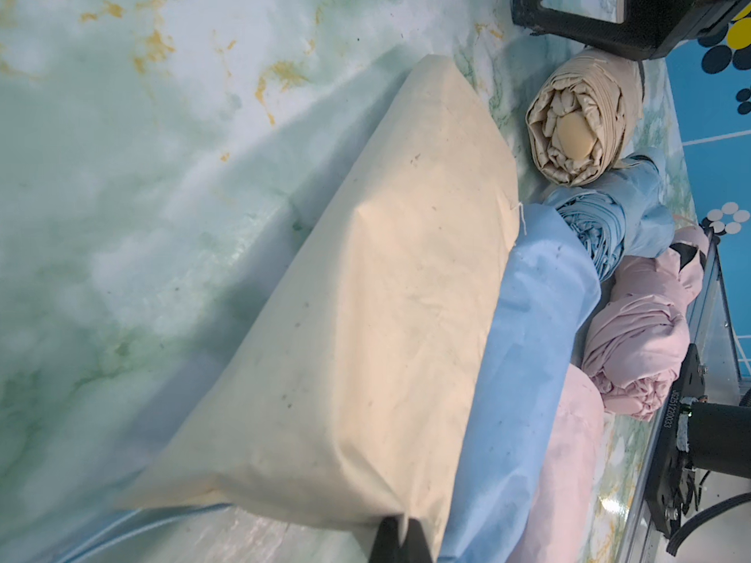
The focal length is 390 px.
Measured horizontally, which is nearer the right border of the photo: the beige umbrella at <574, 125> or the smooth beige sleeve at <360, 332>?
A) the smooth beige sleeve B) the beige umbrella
B
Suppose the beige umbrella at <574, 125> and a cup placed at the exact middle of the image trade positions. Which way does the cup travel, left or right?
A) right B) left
A
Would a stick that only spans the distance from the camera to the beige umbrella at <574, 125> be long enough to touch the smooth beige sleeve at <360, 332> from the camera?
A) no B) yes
B
